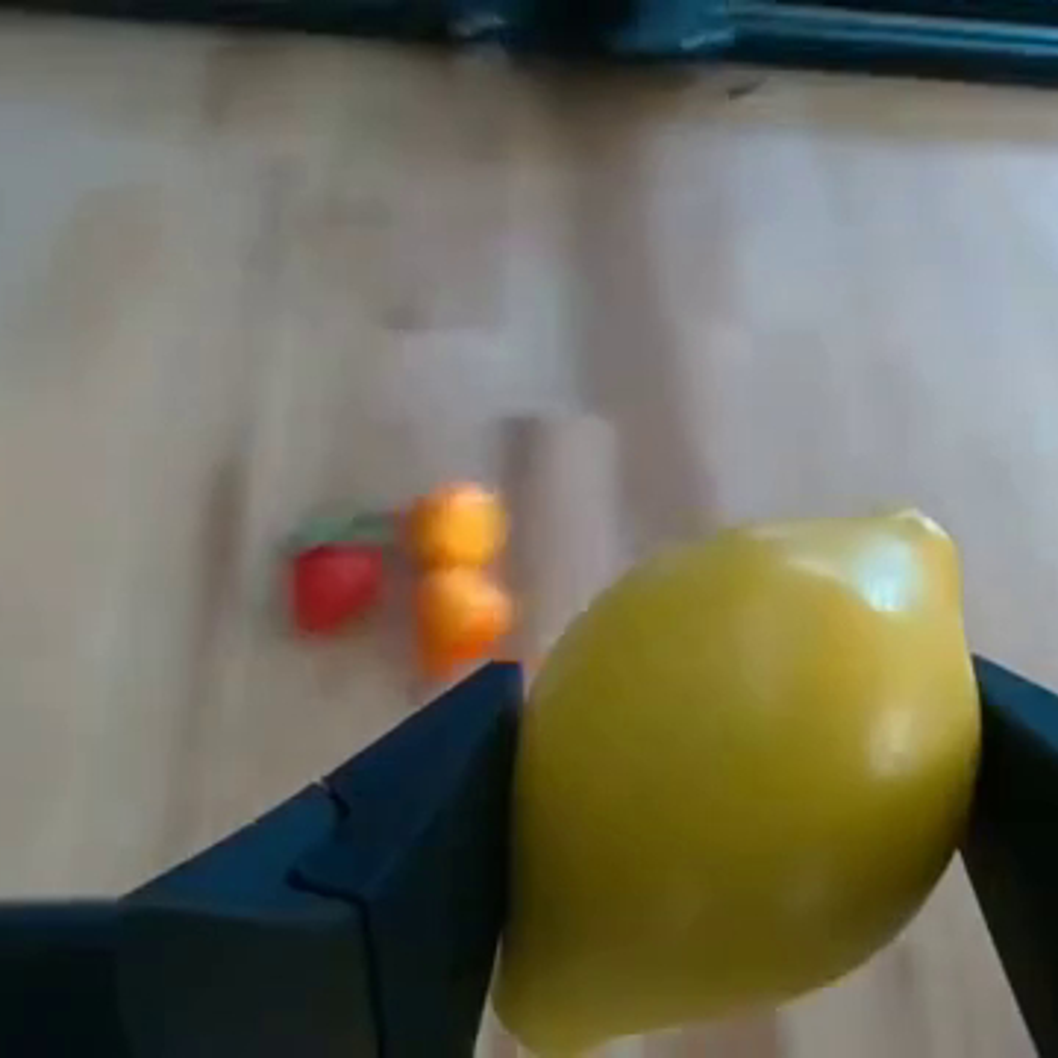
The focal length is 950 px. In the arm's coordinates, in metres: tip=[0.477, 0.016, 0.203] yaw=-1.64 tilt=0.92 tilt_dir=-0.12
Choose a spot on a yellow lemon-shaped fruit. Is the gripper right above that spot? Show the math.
Yellow lemon-shaped fruit: at (739, 771)
Spot straight below the gripper: (745, 688)
Error right in the picture ≈ -0.006 m
Error up in the picture ≈ -0.018 m
Picture right, in the arm's axes = (cos(yaw), sin(yaw)) = (cos(-1.64), sin(-1.64)) = (-0.069, -0.998)
Picture up, in the arm's axes = (-sin(yaw), cos(yaw)) = (0.998, -0.069)
Move = error right × picture right + error up × picture up = -0.006 × (-0.069, -0.998) + (-0.018) × (0.998, -0.069) = (-0.018, 0.007) m
Goal = tip + move = (0.477, 0.016) + (-0.018, 0.007) = (0.459, 0.023) m
Distance to move = √((-0.018)² + 0.007²) = 0.019 m
Lined up (within 0.02 m)? 0.019 < 0.02, so yes
